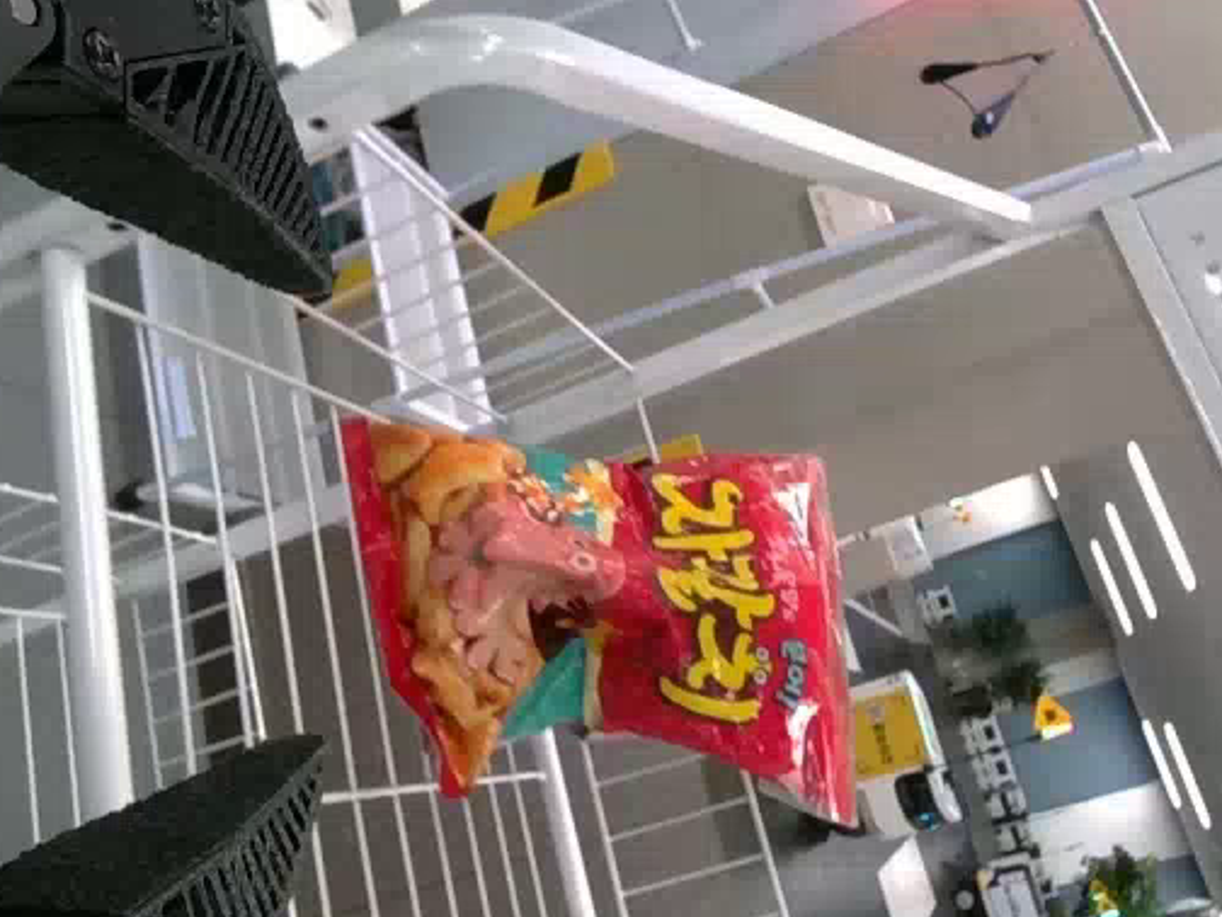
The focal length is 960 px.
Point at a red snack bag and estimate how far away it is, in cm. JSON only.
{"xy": [718, 661], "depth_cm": 37.5}
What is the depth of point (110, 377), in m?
1.503
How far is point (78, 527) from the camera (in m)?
0.266
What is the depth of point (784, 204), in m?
1.640
